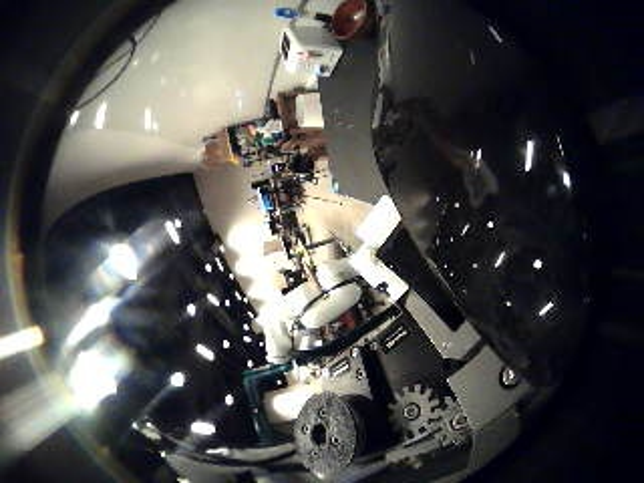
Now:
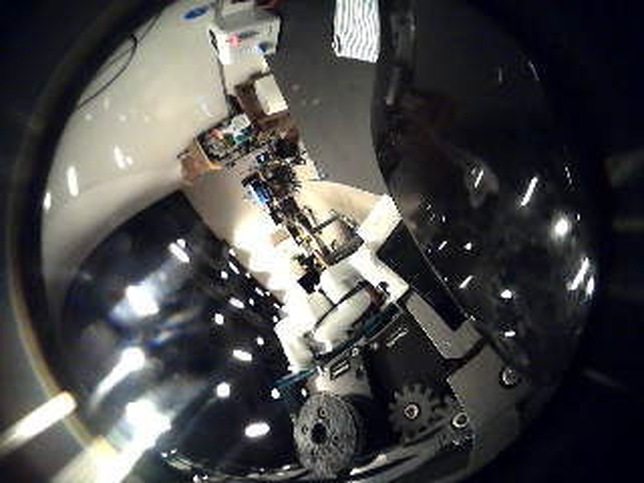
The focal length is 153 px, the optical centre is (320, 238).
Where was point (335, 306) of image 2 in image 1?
[328, 292]
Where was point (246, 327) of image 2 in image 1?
[216, 326]
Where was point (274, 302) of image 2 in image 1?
[249, 311]
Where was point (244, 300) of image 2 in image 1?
[221, 300]
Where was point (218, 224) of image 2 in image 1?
[215, 219]
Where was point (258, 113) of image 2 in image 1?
[292, 123]
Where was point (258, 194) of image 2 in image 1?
[264, 199]
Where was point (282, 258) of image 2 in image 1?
[269, 268]
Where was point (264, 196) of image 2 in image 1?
[269, 203]
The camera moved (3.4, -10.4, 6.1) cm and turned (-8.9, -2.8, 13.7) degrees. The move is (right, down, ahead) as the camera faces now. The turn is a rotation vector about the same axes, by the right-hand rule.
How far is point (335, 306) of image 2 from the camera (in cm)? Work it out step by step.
Same point in image 1: (328, 292)
Lens distortion: small
With the camera's turn undone = (328, 292) rotated by (8.9, 2.8, -13.7) degrees = (344, 263)
Shift in y = 263 − 306 = -43 px
Pixels from centre = 263 − 238 = 25 px
Depth = (focal length × move down − pixels from centre × move ahead) / shift = (153 × (-10.4) − 25 × 6.1) / (-43) = (-1591.2 − 152.5) / (-43) = -1743.7 / (-43) = 40.6 cm
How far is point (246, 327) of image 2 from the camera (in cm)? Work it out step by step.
Same point in image 1: (216, 326)
Lens distortion: too large to triangulate
Estimated depth ≈ 407.4 cm
